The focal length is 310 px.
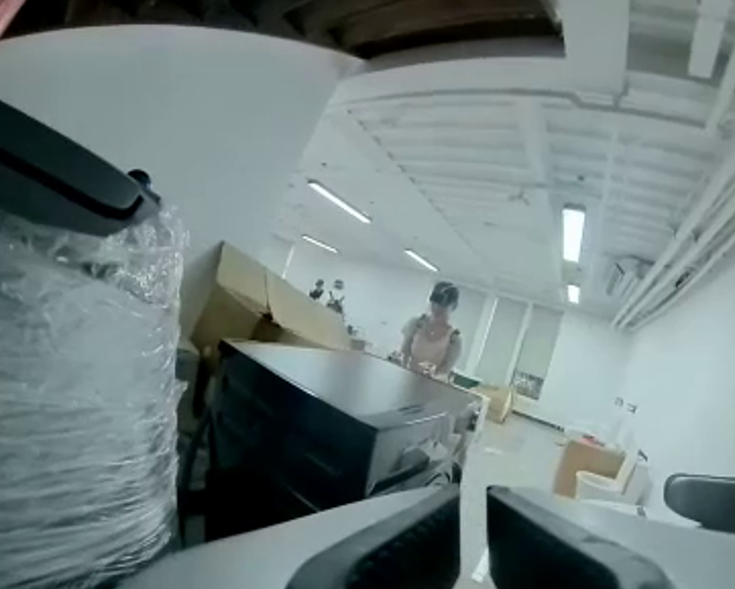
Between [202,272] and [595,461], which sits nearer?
[202,272]

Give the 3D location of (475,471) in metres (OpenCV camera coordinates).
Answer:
(1.025, 1.837, 2.701)

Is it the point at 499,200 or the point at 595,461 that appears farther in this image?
the point at 499,200

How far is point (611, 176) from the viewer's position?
1.82 metres

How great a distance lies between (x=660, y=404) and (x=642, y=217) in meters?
1.93

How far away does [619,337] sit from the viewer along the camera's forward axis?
4.19 meters

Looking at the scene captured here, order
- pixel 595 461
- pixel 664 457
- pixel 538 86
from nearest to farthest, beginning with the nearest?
pixel 538 86
pixel 664 457
pixel 595 461

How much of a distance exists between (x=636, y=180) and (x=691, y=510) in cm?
262.5

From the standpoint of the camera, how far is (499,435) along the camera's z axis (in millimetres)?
4150

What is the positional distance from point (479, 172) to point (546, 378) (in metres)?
4.01

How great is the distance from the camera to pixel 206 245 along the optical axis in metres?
1.59

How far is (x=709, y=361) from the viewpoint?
1289 mm

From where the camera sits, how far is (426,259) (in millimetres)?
5460

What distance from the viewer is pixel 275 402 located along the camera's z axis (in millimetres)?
602

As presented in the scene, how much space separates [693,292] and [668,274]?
383mm

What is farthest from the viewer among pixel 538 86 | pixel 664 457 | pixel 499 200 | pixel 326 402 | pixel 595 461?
pixel 499 200

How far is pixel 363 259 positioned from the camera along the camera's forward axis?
6060 mm

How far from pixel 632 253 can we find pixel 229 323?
12.476 feet

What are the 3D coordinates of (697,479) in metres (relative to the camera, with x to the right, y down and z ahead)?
(0.161, 0.093, 0.078)

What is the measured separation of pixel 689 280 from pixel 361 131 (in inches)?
137.85

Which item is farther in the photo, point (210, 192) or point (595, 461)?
point (595, 461)

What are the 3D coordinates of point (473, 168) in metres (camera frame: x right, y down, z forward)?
(0.933, -1.227, 2.739)

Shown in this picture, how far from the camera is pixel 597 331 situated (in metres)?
4.46
